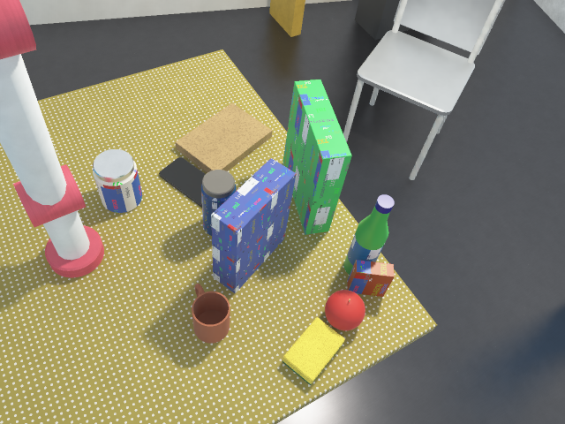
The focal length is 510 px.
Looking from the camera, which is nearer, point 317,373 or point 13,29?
point 13,29

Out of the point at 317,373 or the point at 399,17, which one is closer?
the point at 317,373

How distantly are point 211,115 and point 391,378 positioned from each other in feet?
4.00

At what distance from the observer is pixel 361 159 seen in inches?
100.55

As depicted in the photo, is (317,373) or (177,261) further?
(177,261)

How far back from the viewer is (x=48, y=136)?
71.2 centimetres

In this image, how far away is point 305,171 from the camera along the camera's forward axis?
104.7cm

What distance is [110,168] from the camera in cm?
102.6

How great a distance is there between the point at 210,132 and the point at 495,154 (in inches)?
75.95

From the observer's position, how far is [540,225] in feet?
7.92

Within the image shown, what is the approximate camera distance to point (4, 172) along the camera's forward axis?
44.90 inches

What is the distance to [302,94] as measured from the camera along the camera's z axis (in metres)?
1.01

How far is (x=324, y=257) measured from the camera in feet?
3.58

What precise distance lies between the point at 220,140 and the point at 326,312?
0.50m

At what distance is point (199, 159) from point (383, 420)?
3.979 ft

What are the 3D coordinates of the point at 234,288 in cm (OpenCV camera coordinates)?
(-9.5, 15.0, 100.4)

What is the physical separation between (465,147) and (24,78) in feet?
8.02

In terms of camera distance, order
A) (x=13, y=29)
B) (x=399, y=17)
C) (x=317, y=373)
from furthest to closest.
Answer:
(x=399, y=17)
(x=317, y=373)
(x=13, y=29)

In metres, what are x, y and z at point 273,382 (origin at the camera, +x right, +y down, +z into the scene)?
(-0.017, 0.309, 0.926)

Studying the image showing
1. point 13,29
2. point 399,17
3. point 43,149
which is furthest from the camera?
point 399,17

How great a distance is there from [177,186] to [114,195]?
0.499ft

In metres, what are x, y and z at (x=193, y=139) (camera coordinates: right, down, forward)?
(-0.212, -0.174, 1.219)

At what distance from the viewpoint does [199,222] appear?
111.3 centimetres
